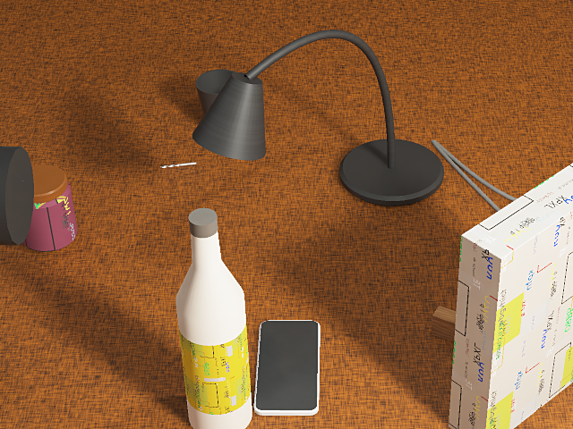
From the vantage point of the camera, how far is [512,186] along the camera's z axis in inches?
74.59

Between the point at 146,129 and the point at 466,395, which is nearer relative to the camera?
the point at 466,395

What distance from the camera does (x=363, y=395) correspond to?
1.57 m

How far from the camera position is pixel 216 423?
1512 mm

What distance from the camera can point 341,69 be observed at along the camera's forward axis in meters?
2.16

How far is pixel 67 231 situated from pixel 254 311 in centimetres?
29.7

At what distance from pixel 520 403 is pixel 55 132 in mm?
896

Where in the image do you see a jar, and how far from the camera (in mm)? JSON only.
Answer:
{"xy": [51, 211], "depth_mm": 1762}

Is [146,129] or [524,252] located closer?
[524,252]

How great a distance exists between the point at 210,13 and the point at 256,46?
0.14m

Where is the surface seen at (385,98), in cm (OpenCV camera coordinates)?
(13.8, -16.2, 182.1)

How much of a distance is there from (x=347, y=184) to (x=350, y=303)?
0.790ft

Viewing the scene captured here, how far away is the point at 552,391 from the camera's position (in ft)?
5.09

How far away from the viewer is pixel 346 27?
7.446 feet

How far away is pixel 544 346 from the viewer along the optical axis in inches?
58.30

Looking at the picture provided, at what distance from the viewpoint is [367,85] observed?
2.12m

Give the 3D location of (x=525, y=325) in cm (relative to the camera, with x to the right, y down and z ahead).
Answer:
(26.0, 12.2, 142.3)

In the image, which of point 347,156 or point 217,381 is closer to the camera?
point 217,381
